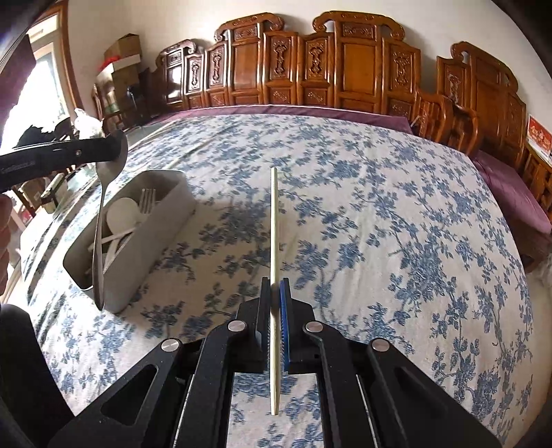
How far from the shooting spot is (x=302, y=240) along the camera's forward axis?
236 mm

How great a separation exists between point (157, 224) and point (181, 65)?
1746mm

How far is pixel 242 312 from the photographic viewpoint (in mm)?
90

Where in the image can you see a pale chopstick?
(274,224)

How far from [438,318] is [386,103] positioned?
1.14 metres

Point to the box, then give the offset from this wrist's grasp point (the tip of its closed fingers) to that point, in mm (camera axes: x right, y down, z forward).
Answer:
(155, 234), offset (-142, -34, 94)

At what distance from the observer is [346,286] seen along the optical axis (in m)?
0.19

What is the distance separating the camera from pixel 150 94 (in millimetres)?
1403

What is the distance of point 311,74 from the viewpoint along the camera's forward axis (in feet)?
3.09

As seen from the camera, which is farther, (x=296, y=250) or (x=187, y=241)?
(x=187, y=241)

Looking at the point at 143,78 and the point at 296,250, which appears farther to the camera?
the point at 143,78

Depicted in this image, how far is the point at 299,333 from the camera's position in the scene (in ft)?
0.25

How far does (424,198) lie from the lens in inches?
10.63

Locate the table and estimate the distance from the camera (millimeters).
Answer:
[379, 206], 264 millimeters

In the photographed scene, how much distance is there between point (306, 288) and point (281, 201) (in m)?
0.13

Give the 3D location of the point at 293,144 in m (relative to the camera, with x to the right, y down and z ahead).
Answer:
(0.039, -0.183, 0.413)

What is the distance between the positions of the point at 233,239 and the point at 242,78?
52.45 inches

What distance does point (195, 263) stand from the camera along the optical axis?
0.741ft

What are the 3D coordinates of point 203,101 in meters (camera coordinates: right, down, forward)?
(-0.532, -0.973, 1.297)

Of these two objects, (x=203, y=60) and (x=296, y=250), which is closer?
(x=296, y=250)
